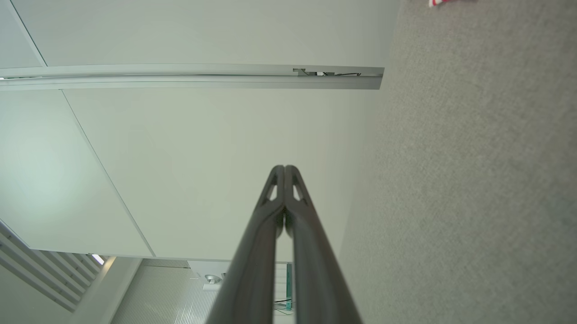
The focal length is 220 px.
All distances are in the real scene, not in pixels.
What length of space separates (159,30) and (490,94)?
28.14 inches

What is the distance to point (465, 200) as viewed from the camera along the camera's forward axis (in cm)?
16.2

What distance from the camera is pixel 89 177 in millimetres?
899

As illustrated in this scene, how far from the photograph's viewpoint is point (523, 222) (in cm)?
11.9

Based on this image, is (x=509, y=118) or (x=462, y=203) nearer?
(x=509, y=118)

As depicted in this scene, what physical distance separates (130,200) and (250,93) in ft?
2.530

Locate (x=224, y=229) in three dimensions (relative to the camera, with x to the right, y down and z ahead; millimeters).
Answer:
(-301, 350, 1064)

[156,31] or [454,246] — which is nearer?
[454,246]

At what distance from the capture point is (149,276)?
2317 mm

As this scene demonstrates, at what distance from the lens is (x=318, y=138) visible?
29.69 inches

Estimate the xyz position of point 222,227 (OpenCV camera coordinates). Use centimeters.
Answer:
(-30.7, 33.5, 105.2)

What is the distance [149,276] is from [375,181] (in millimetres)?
2836

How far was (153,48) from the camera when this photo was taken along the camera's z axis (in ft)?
2.005

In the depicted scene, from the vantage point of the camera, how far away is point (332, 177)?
2.798 ft

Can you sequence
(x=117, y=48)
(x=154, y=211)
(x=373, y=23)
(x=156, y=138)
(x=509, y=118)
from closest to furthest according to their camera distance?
(x=509, y=118)
(x=373, y=23)
(x=117, y=48)
(x=156, y=138)
(x=154, y=211)

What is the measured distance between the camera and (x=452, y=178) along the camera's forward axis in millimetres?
175

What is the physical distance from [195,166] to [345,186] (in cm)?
59.4

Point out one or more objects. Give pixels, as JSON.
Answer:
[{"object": "garment", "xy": [444, 2]}]
